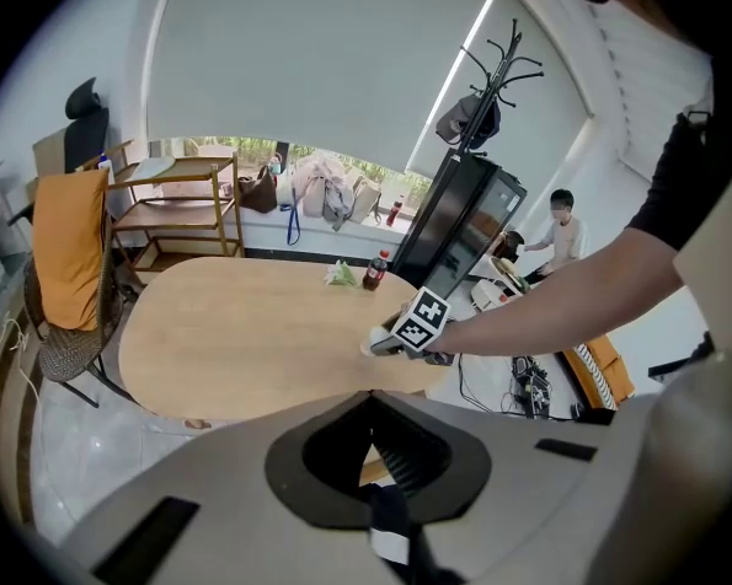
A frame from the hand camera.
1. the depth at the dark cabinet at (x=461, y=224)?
That's 913 millimeters.
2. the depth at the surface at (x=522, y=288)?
That's 1371 millimeters.
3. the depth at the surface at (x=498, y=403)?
That's 1006 millimeters.
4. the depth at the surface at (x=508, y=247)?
That's 1699 millimeters.
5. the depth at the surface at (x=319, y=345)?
That's 460 millimeters.
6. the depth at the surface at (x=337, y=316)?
That's 546 millimeters.
